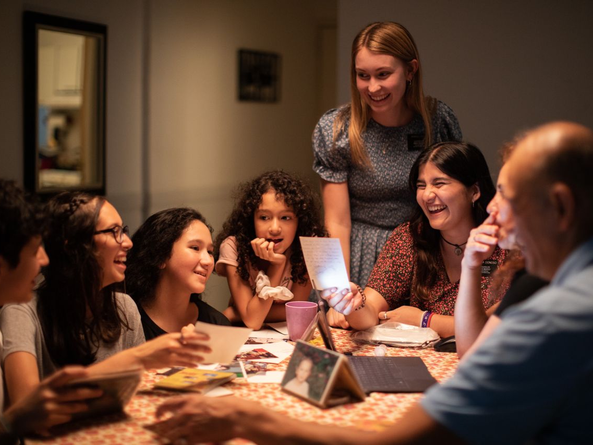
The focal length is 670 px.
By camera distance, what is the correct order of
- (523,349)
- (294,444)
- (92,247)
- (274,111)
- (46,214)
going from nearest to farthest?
1. (523,349)
2. (294,444)
3. (46,214)
4. (92,247)
5. (274,111)

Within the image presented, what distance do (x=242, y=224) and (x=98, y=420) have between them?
1.32 m

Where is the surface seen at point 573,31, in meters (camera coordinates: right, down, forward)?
(1.64, -1.13, 3.90)

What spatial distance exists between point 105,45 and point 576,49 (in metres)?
3.01

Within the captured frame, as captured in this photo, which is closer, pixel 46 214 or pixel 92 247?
pixel 46 214

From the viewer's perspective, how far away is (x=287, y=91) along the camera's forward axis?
6472 mm

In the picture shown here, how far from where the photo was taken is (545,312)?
40.5 inches

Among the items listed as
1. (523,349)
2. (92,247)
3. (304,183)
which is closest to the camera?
(523,349)

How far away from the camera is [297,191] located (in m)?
2.71

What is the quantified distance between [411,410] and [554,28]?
11.3 ft

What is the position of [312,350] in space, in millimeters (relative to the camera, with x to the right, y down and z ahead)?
(40, 326, 1694)

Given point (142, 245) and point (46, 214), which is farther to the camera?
point (142, 245)

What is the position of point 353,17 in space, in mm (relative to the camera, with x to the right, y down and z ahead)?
(383, -1365, 4442)

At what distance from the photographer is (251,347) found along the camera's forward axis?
2.15 meters

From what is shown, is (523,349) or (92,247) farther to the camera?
(92,247)

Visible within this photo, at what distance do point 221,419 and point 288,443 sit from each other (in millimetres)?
154

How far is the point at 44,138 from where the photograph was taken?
163 inches

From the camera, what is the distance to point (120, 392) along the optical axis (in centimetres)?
154

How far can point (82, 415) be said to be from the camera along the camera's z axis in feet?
5.01

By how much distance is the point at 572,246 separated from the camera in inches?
42.6

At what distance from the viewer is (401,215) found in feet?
9.96

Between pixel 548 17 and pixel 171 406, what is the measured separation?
3477mm

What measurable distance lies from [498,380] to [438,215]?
1.52 m
